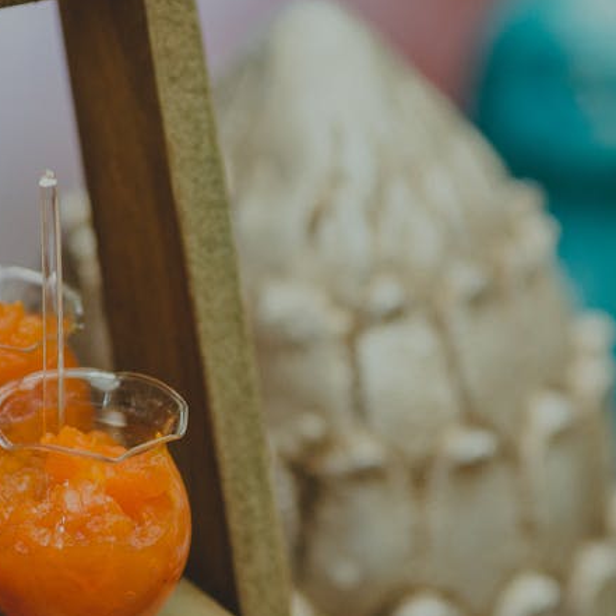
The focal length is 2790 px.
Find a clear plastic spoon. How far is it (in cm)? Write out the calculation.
Location: (53, 288)
Endpoints: (46, 169), (59, 430)
Size in pixels = √((59 − 46)² + (430 − 169)²) = 261 px
Real size ≈ 5.1 cm
Depth = focal length × real size / size in pixels = 2790 × 5.1 / 261 = 54.5 cm
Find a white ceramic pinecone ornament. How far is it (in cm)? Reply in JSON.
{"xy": [425, 439], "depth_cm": 70.6}
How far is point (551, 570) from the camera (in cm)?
73.1
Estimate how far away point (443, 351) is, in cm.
71.3
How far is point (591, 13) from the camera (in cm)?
84.4
